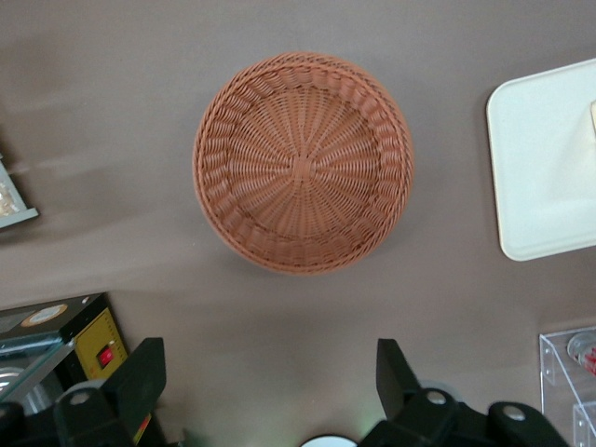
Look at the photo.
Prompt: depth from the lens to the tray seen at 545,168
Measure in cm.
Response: 52.2 cm

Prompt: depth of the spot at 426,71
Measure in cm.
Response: 49.1 cm

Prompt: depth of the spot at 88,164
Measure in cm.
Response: 54.2 cm

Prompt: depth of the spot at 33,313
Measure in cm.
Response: 57.1 cm

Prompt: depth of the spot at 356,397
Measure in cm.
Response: 64.9 cm

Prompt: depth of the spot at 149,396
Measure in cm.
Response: 13.3 cm

